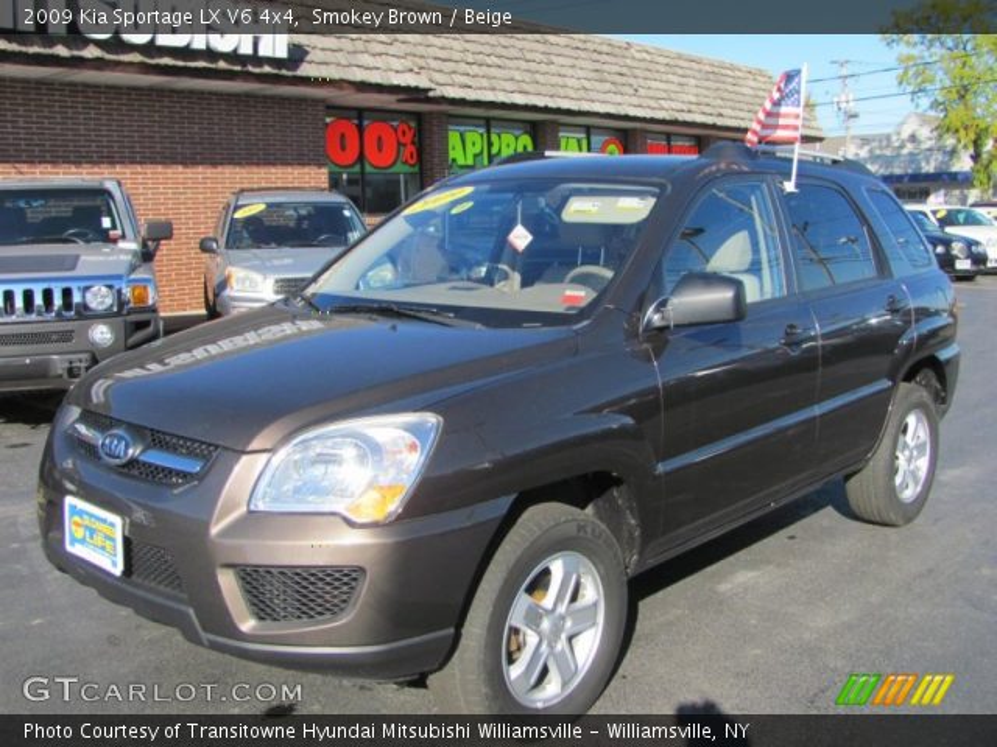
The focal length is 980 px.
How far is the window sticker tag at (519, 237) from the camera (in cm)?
398.8
